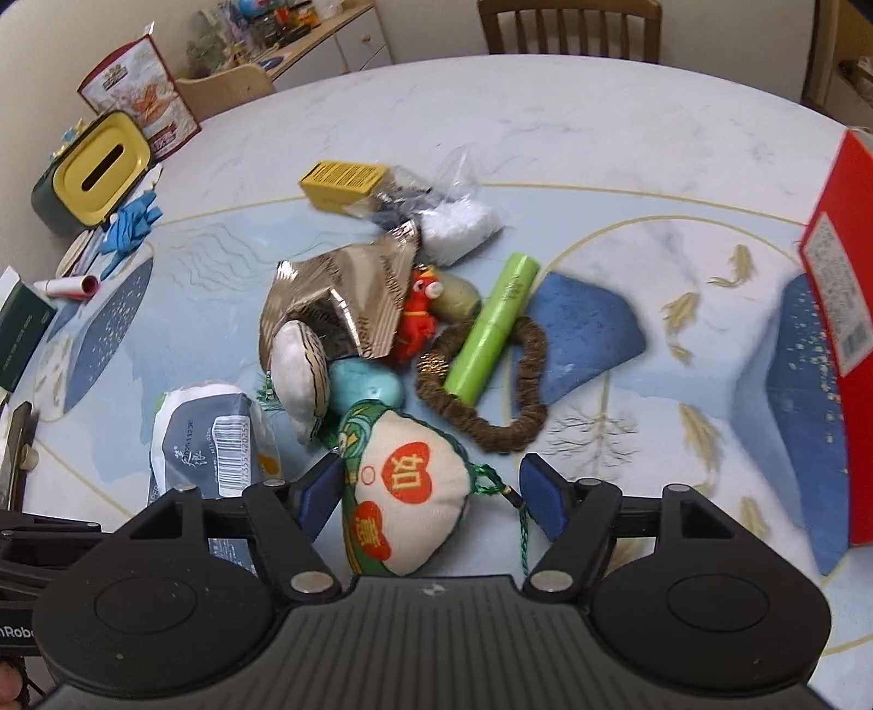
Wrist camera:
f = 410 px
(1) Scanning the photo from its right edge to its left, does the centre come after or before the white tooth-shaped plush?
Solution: Before
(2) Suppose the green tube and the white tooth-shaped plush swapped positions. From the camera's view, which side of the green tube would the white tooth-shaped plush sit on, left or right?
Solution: Right
